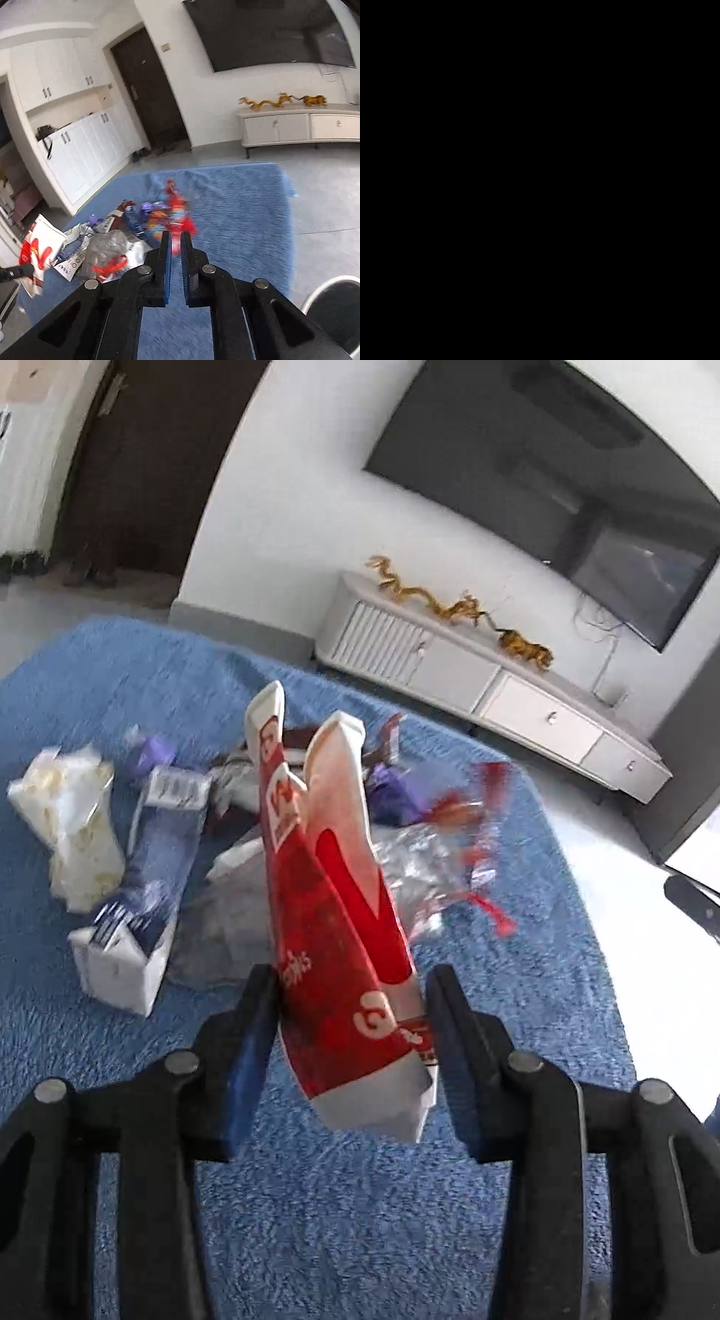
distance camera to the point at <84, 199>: 1.82 m
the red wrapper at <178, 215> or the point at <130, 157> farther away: The point at <130, 157>
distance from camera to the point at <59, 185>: 1.52 m
